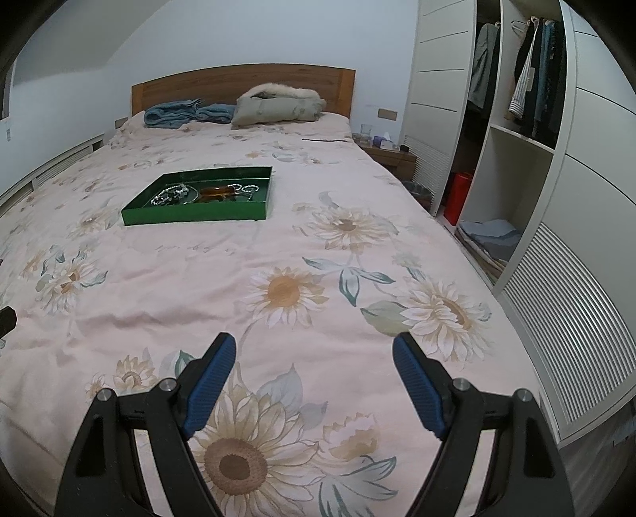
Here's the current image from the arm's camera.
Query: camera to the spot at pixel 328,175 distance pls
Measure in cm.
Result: 62.5
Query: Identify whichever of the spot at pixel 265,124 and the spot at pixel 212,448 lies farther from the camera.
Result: spot at pixel 265,124
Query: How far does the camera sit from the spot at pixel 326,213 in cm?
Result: 43.5
